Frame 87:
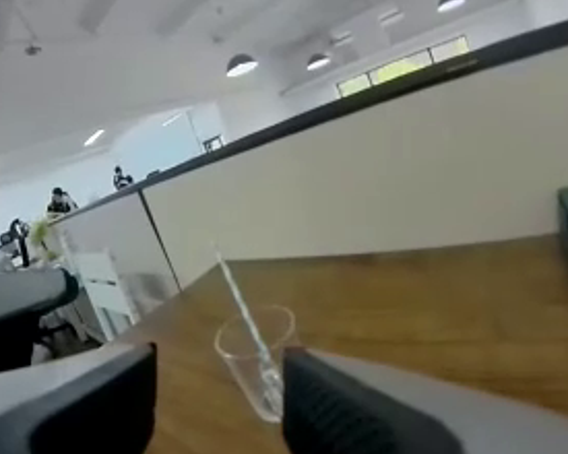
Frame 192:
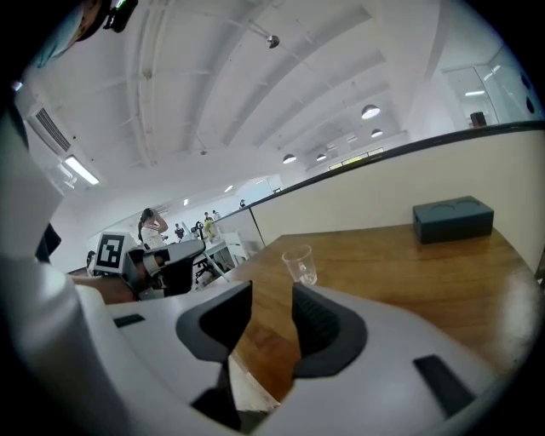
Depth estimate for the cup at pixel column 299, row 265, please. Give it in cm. The estimated depth of the cup at pixel column 299, row 265 from the camera is 29.9 centimeters.
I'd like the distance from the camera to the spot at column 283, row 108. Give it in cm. Measured from the camera, the spot at column 283, row 108 is 335.0 centimeters away.
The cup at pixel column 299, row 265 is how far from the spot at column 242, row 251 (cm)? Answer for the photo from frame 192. The actual distance between the spot at column 242, row 251 and the cup at pixel column 299, row 265 is close to 86.9 centimeters.
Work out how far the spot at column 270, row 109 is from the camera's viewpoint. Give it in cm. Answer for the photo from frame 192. Looking through the camera, the spot at column 270, row 109 is about 326.2 centimeters away.
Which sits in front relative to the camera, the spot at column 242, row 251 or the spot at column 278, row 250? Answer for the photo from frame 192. Depth-wise, of the spot at column 242, row 251 and the spot at column 278, row 250, the nearer is the spot at column 278, row 250.
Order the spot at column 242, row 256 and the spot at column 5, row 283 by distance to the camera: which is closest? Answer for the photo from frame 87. When the spot at column 242, row 256 and the spot at column 5, row 283 are compared by distance to the camera, the closer is the spot at column 5, row 283.
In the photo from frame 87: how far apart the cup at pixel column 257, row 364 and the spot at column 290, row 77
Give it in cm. Between the cup at pixel column 257, row 364 and the spot at column 290, row 77, the distance is 674.1 centimeters.
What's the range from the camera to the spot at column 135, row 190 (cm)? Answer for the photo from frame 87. The spot at column 135, row 190 is at a depth of 95.8 centimeters.
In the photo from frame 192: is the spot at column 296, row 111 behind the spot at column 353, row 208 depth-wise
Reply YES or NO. YES.
